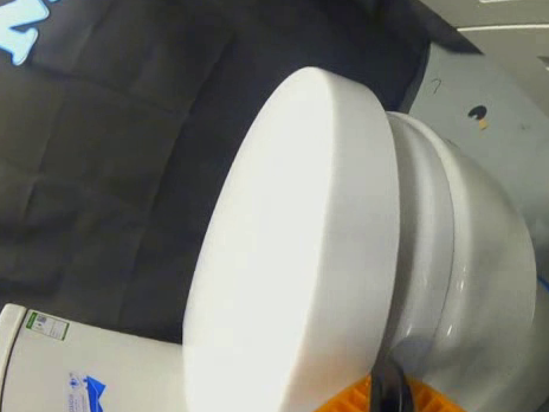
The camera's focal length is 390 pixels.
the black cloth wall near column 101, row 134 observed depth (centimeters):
92.3
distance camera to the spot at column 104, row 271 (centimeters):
103.8
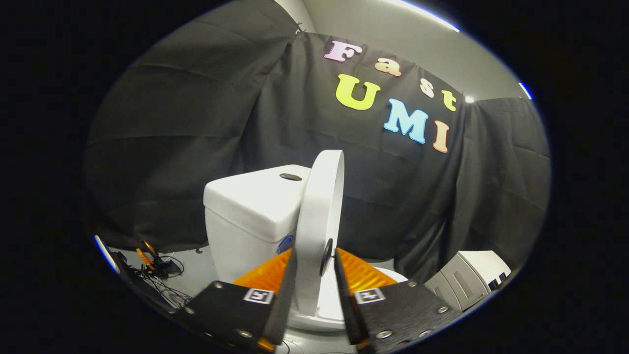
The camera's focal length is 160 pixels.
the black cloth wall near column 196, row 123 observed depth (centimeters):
57.1
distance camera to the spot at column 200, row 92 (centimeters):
49.5
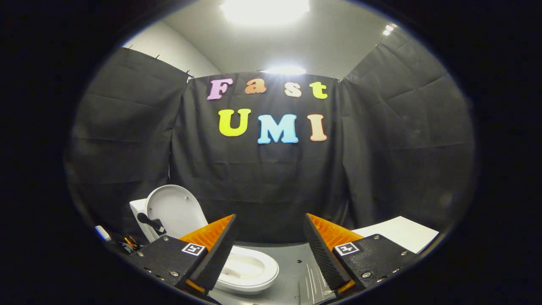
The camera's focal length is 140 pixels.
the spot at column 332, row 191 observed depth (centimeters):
107.1
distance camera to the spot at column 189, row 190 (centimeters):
108.0
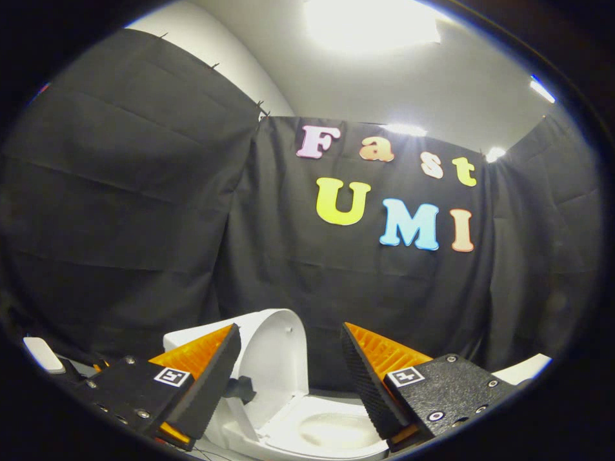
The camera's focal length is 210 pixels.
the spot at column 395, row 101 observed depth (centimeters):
229.7
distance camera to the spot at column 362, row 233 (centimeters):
113.3
